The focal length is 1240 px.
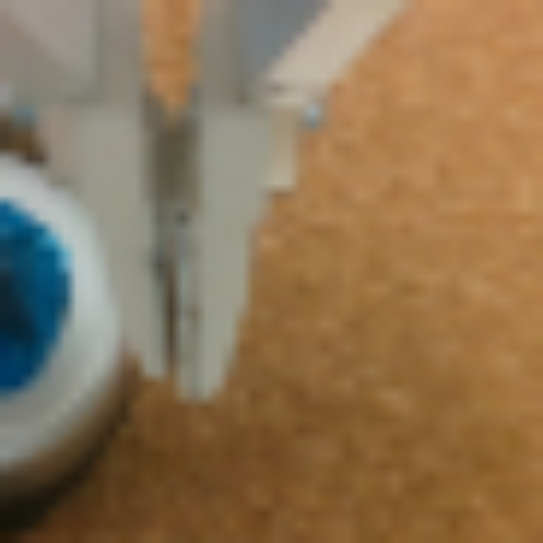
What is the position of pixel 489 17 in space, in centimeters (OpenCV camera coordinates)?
(5.6, -6.5, 32.6)

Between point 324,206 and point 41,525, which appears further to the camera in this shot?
point 324,206

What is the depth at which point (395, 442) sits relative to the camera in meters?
0.27

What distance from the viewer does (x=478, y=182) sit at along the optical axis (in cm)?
30.1

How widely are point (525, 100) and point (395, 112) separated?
3.4 cm

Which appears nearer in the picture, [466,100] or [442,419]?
[442,419]

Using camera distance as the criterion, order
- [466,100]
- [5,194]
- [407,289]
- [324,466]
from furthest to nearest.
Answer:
[466,100] → [407,289] → [324,466] → [5,194]

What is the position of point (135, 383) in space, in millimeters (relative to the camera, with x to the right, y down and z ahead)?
(-29, 24, 264)

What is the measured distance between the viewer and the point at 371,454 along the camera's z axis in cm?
26.5

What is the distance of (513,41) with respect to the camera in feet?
1.06

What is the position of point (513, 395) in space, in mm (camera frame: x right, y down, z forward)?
(53, 27, 277)

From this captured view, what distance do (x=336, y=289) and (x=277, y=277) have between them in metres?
0.01

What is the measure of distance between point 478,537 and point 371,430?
3.1 cm

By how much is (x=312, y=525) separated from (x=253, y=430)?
0.077 feet

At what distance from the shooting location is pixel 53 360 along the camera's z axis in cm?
22.6

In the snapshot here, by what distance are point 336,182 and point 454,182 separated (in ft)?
0.09

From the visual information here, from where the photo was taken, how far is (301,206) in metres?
0.29

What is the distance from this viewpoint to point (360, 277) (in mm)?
285

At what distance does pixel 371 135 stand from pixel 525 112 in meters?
0.04

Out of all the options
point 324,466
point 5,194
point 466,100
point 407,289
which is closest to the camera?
point 5,194

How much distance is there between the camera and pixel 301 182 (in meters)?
0.29

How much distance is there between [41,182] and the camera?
0.781ft
